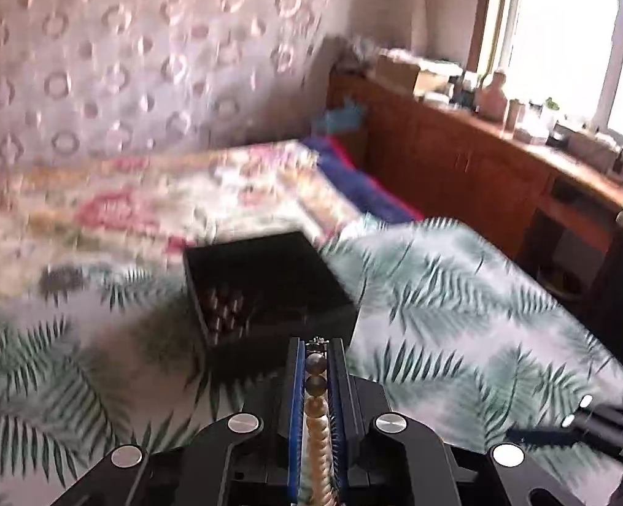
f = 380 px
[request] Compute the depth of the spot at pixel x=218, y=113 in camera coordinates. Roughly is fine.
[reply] approx. 7 feet
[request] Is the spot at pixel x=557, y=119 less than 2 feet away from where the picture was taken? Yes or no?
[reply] no
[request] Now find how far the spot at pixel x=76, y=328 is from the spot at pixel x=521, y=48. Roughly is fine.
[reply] approx. 7 feet
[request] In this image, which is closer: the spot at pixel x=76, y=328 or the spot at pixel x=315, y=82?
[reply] the spot at pixel x=76, y=328
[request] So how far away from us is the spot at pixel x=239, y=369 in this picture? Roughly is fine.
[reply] approx. 1 foot
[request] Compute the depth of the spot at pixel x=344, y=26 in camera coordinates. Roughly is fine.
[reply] approx. 7 feet
